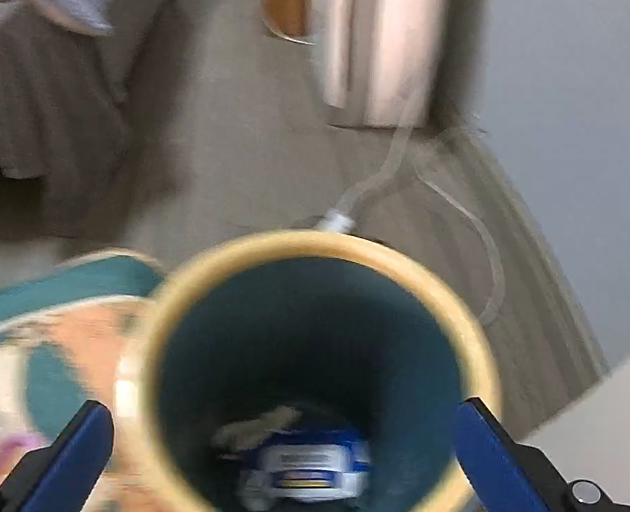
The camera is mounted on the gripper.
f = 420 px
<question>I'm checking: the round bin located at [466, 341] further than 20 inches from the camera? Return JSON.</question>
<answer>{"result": false}</answer>
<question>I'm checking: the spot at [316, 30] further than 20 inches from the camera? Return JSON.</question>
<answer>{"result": true}</answer>
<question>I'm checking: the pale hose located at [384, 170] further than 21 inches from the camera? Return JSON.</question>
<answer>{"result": true}</answer>
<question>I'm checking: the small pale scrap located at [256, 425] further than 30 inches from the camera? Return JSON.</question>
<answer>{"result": false}</answer>
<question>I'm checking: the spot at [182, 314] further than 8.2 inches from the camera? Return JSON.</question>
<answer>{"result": true}</answer>
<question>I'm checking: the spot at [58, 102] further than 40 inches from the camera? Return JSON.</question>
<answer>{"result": false}</answer>
